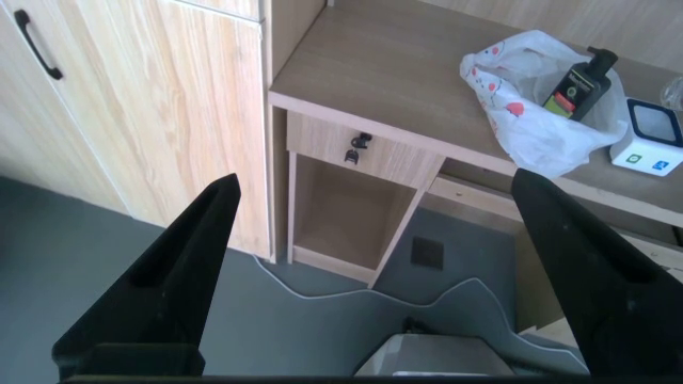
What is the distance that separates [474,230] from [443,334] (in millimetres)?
417

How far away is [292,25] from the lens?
0.601m

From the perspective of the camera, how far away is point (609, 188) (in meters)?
0.573

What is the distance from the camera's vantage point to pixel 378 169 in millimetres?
672

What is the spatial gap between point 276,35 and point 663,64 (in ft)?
2.894

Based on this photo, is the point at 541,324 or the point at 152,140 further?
the point at 541,324

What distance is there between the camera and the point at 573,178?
1.878 ft

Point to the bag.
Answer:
(539, 101)

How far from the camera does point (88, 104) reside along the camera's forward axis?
70.5 cm

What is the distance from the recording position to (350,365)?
97.0 centimetres

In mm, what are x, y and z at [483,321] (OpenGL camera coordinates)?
(450, -385, -1092)

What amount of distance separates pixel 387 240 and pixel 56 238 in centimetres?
98.8

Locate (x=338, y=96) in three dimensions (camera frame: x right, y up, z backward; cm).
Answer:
(-0.2, 17.4, -59.7)

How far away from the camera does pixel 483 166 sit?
1.919 feet

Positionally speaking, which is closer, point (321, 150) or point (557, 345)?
point (321, 150)

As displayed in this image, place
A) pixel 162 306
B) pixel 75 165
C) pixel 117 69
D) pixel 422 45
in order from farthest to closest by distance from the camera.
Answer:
1. pixel 75 165
2. pixel 422 45
3. pixel 117 69
4. pixel 162 306

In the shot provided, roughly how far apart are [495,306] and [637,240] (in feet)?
1.831

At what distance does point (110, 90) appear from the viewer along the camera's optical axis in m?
0.660
